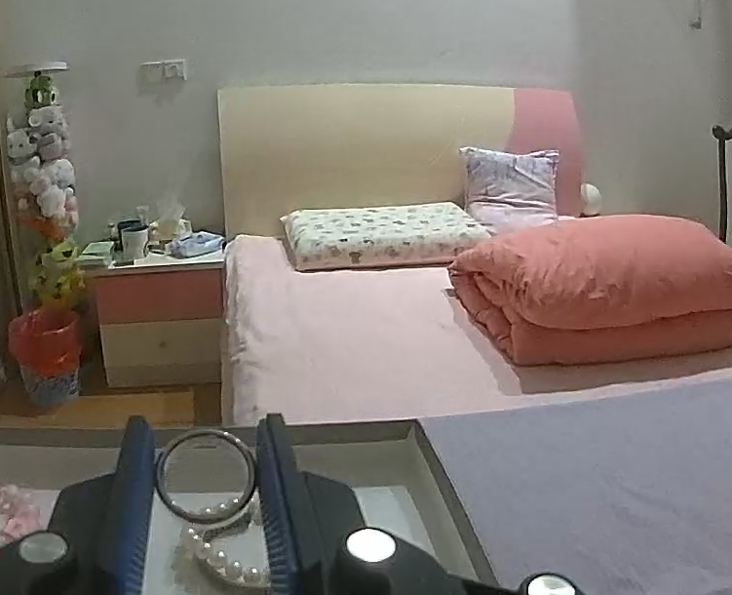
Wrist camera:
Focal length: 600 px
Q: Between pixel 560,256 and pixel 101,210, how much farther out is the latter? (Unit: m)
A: 0.84 m
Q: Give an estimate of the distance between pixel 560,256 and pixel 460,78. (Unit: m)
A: 1.28 m
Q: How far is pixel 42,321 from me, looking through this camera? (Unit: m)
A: 1.88 m
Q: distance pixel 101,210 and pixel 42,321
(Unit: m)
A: 0.51 m
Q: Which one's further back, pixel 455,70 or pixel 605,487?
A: Pixel 455,70
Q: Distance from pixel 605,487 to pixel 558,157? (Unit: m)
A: 2.24 m
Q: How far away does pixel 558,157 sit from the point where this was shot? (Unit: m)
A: 2.40 m
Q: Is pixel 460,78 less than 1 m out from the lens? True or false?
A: False
